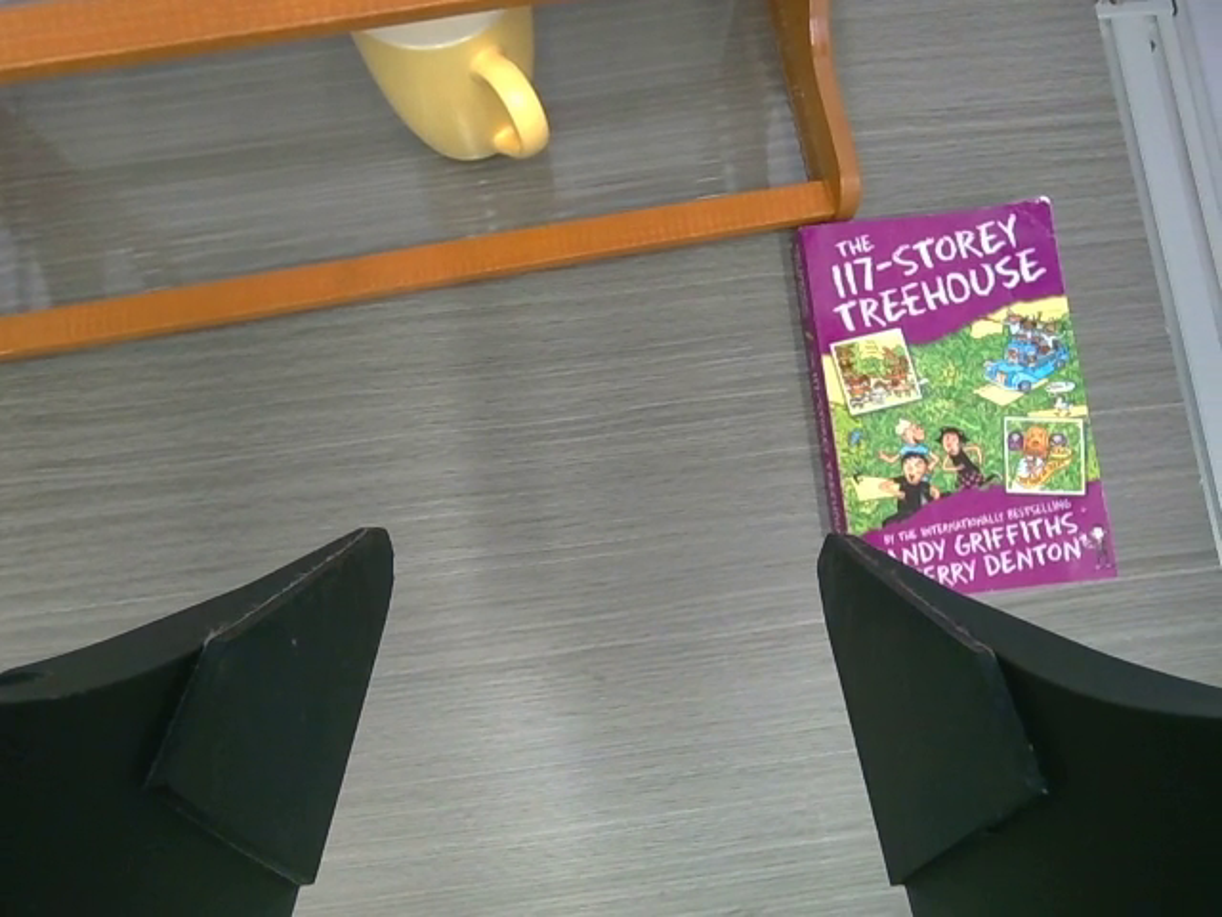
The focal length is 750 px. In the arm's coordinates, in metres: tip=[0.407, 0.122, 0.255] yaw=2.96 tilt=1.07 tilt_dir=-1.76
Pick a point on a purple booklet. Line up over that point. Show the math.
Purple booklet: at (961, 459)
Going straight down, the gripper lands at: (605, 585)
Offset right in the image ≈ 0.175 m
Offset up in the image ≈ 0.061 m
Image right, in the arm's axes = (cos(yaw), sin(yaw)) = (cos(2.96), sin(2.96)) = (-0.984, 0.181)
Image up, in the arm's axes = (-sin(yaw), cos(yaw)) = (-0.181, -0.984)
Move = offset right * image right + offset up * image up = 0.175 * (-0.984, 0.181) + 0.061 * (-0.181, -0.984) = (-0.183, -0.028) m
Target = tip + move = (0.407, 0.122) + (-0.183, -0.028) = (0.224, 0.094) m
Distance to move = sqrt((-0.183)^2 + (-0.028)^2) = 0.185 m
Lined up before moving (within 0.02 m)? 0.185 >= 0.02, so no
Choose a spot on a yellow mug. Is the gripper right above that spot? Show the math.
Yellow mug: at (451, 75)
Going straight down, the gripper lands at: (605, 585)
Offset right in the image ≈ -0.065 m
Offset up in the image ≈ 0.206 m
Image right, in the arm's axes = (cos(yaw), sin(yaw)) = (cos(2.96), sin(2.96)) = (-0.984, 0.181)
Image up, in the arm's axes = (-sin(yaw), cos(yaw)) = (-0.181, -0.984)
Move = offset right * image right + offset up * image up = -0.065 * (-0.984, 0.181) + 0.206 * (-0.181, -0.984) = (0.027, -0.214) m
Target = tip + move = (0.407, 0.122) + (0.027, -0.214) = (0.434, -0.092) m
Distance to move = sqrt(0.027^2 + (-0.214)^2) = 0.216 m
Lined up (within 0.02 m)? 0.216 >= 0.02, so no
